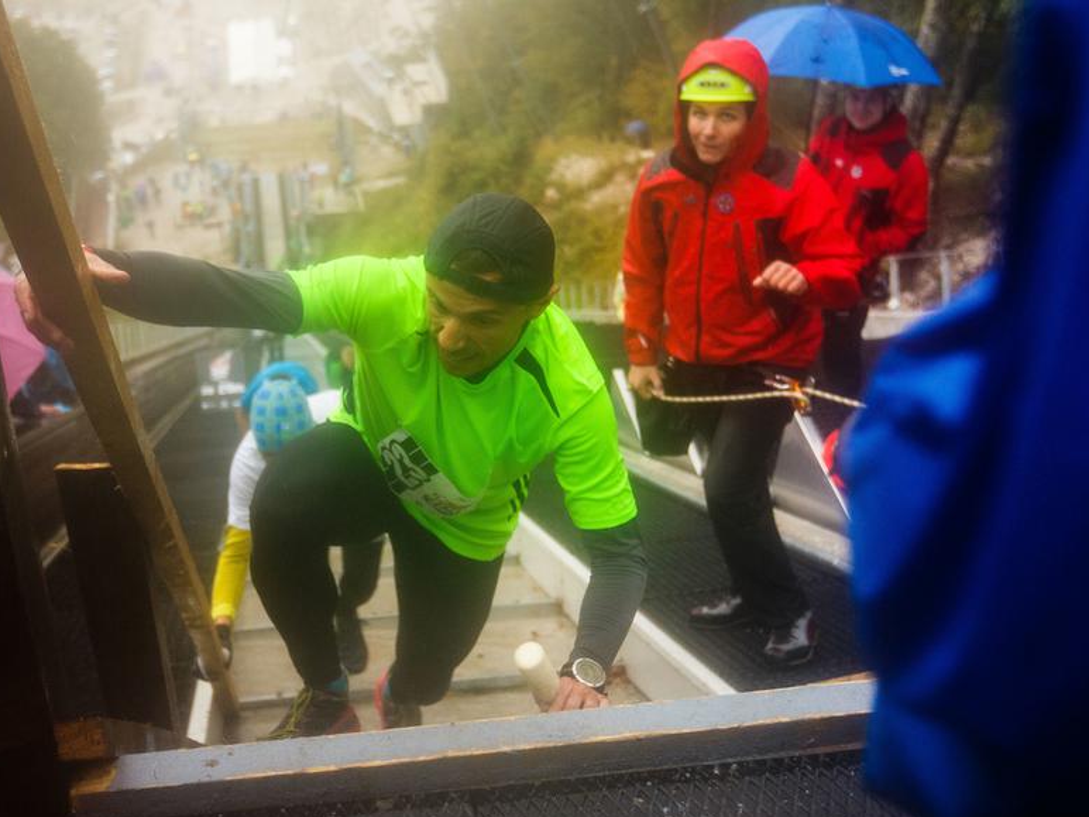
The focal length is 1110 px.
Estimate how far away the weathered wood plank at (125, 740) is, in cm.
184.9
